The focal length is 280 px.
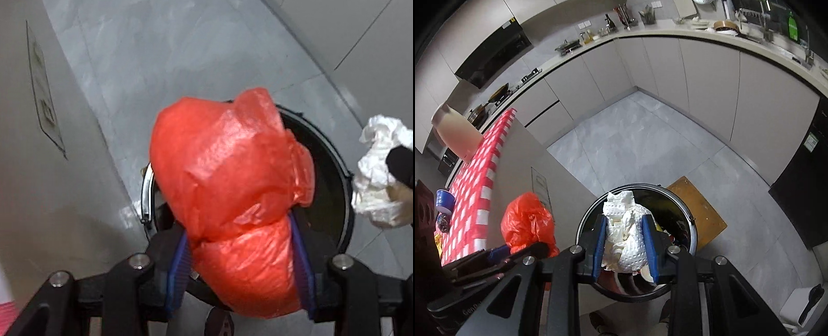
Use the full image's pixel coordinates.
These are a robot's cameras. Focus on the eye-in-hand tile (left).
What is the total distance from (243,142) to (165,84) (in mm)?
1065

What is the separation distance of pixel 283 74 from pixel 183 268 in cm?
121.7

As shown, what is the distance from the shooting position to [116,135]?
99.5 centimetres

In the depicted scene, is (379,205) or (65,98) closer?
(379,205)

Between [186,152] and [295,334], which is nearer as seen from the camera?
[186,152]

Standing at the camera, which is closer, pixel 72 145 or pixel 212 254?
pixel 212 254

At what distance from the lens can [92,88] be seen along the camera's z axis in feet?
3.403

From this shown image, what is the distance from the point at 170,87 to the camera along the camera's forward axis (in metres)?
1.079

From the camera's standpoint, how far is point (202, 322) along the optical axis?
0.834 metres

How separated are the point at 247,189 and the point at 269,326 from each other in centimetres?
97.6

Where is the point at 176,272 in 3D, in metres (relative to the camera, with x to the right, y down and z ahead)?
(-0.010, 0.032, 0.078)

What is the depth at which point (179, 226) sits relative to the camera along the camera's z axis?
0.096 meters

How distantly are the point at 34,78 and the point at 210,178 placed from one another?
303mm

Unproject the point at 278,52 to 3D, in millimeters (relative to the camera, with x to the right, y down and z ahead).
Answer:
(340, -555, 1191)

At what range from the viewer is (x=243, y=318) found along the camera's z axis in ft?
2.795

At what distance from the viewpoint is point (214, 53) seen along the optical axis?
45.30 inches

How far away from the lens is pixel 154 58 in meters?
1.111

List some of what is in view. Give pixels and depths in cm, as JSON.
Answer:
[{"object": "orange bag", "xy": [230, 176], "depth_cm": 8.5}, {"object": "floor", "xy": [167, 24], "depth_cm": 117.4}]
